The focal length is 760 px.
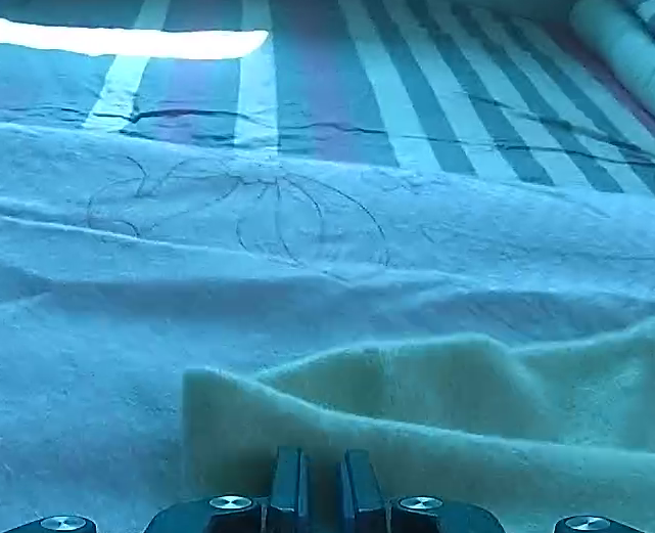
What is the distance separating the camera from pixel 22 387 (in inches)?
6.62

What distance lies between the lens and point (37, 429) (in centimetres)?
15.8

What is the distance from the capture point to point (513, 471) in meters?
0.156

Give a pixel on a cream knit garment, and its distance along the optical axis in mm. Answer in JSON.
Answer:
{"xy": [524, 406], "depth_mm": 184}

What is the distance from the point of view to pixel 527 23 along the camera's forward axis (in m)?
1.720

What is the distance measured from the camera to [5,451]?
0.496ft

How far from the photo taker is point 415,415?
0.176m

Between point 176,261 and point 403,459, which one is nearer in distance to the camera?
point 403,459

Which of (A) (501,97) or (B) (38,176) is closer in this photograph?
(B) (38,176)

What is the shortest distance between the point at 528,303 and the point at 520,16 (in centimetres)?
170.9

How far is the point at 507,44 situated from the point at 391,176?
1.370m

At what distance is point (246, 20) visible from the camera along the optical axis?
1435 mm

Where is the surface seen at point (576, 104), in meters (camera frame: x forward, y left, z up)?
(1.284, -0.440, 0.287)

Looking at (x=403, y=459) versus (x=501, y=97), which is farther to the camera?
(x=501, y=97)

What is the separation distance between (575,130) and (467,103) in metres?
0.182

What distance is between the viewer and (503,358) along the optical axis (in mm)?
190

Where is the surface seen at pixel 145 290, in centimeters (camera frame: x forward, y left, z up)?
(20.5, 5.0, -0.6)

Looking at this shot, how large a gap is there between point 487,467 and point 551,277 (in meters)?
0.101
